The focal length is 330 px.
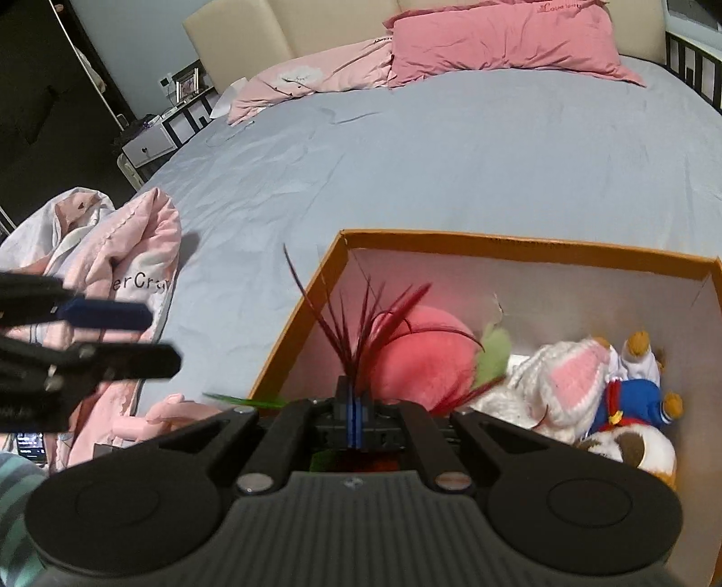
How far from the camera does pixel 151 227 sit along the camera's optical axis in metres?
0.440

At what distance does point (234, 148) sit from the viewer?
0.796m

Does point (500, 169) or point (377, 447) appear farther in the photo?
point (500, 169)

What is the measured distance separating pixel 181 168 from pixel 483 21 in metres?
0.985

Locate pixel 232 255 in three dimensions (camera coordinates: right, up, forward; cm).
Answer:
(-17.1, 6.2, 44.6)

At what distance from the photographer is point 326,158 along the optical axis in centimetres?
54.2

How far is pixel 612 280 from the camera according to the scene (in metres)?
0.124

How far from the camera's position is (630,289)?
0.398 feet

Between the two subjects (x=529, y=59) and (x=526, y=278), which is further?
(x=529, y=59)

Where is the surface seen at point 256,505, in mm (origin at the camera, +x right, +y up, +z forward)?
(-17, -34, 47)

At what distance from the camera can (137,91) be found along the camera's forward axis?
4.635 feet

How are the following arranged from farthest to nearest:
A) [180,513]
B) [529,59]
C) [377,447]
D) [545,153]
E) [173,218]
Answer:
[529,59]
[173,218]
[545,153]
[377,447]
[180,513]

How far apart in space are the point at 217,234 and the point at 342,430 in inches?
19.25

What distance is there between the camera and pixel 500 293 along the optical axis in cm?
16.2

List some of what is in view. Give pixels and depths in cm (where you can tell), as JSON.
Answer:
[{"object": "blue-suited duck plush", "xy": [641, 402]}, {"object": "white knitted rabbit toy", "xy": [564, 384], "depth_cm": 13.3}, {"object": "rumpled pale pink quilt", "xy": [131, 271], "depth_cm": 39.9}]

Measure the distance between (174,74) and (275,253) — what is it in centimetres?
163.2

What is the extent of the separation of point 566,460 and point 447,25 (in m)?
1.018

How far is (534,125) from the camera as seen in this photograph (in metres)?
0.420
